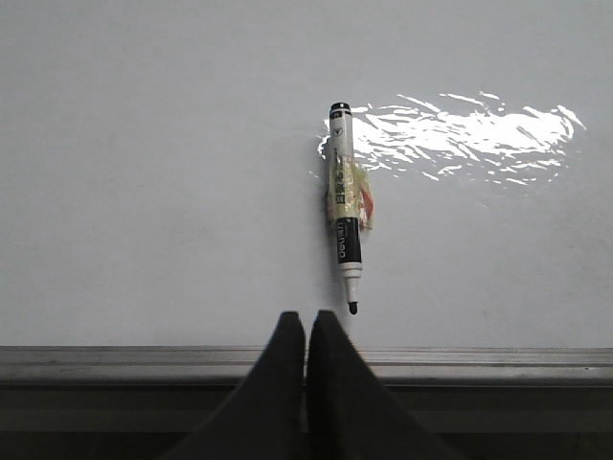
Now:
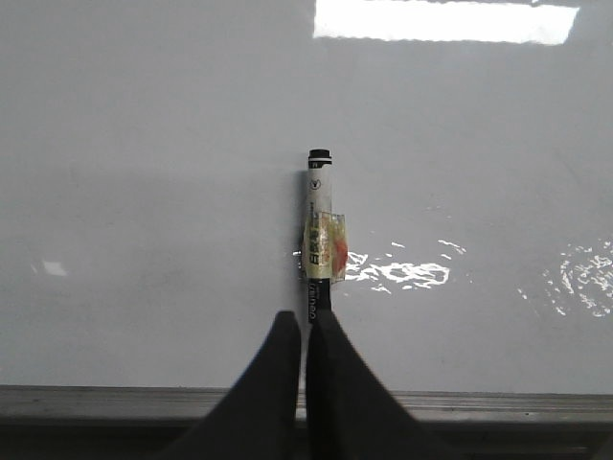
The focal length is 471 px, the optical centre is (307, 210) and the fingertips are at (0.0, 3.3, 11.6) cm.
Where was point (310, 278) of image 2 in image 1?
[338, 217]
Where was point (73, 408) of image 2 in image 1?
[90, 369]
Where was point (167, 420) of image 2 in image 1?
[190, 379]
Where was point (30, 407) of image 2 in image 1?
[45, 369]
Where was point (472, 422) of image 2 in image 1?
[527, 378]
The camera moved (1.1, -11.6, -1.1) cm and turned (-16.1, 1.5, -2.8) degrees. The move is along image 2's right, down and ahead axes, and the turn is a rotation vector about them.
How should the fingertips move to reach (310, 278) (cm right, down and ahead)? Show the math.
Same point in image 1: (338, 217)
Lens distortion: small
Without the rotation = (338, 217) rotated by (16.1, -1.5, 2.8) degrees = (329, 83)
Shift in y = 83 - 278 = -195 px
Pixels from centre = 83 - 210 = -127 px
Depth = (focal length * move down - pixels from centre * move ahead) / shift = (471 * (-11.6) - (-127) * (-1.1)) / (-195) = (-5463.6 - 139.7) / (-195) = -5603.3 / (-195) = 28.7 cm
Right of the camera = (x - centre x) * depth / focal length = (310 - 307) * 28.7 / 471 = 0.2 cm
Down from the camera = (y - centre y) * depth / focal length = (278 - 210) * 28.7 / 471 = 4.1 cm
From the fingertips = (right, down, depth) - fingertips = (0.2, 4.1, 28.7) - (0.0, 3.3, 11.6) = (0.2, 0.8, 17.1) cm
Between the fingers? no
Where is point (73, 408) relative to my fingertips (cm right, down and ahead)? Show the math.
Same point in image 1: (90, 369)
Lens distortion: small
Without the rotation = (90, 369) rotated by (16.1, -1.5, 2.8) degrees = (82, 222)
Shift in y = 222 - 408 = -186 px
Pixels from centre = 222 - 210 = 12 px
Depth = (focal length * move down - pixels from centre * move ahead) / shift = (471 * (-11.6) - 12 * (-1.1)) / (-186) = (-5463.6 - (-13.2)) / (-186) = -5450.4 / (-186) = 29.3 cm
Right of the camera ~ -14.4 cm
Down from the camera ~ 12.1 cm
From the fingertips = (right, down, depth) - fingertips = (-14.4, 12.1, 29.3) - (0.0, 3.3, 11.6) = (-14.4, 8.8, 17.7) cm
Between the fingers? no
